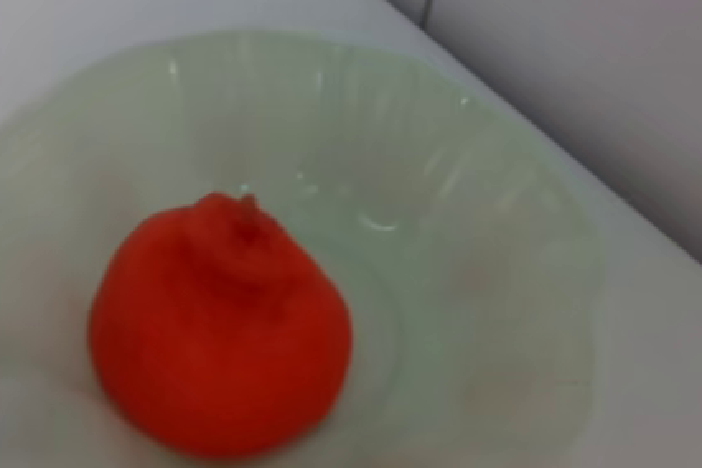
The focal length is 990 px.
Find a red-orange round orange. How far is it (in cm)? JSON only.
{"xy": [221, 328], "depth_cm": 30.6}
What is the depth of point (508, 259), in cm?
37.9
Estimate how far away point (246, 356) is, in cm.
30.7
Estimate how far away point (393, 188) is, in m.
0.41
